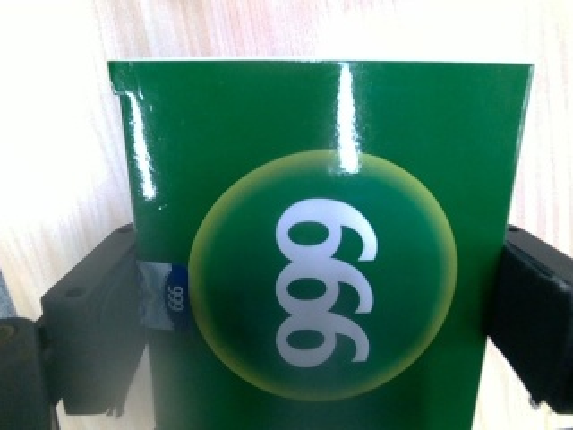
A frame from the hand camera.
Estimate depth: pixel (176, 233). In millimetres, please. Digits only.
77
What is the depth value of pixel (550, 52) (millimetres)? Digits only.
183
Does the camera see pixel (86, 151) from a shorter distance than the box near (321, 242)?
No.
